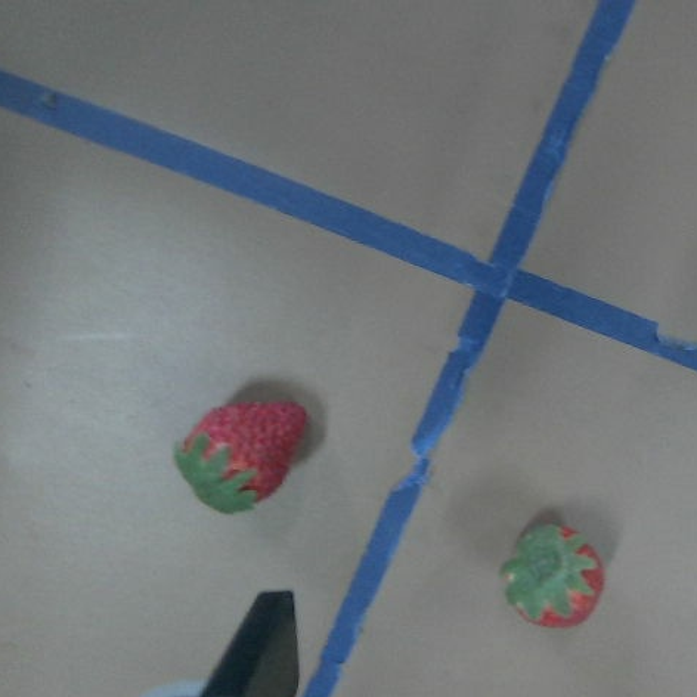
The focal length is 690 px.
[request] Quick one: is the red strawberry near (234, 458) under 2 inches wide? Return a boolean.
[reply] true
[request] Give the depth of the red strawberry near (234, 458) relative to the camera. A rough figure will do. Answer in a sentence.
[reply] I'd say 8 inches.
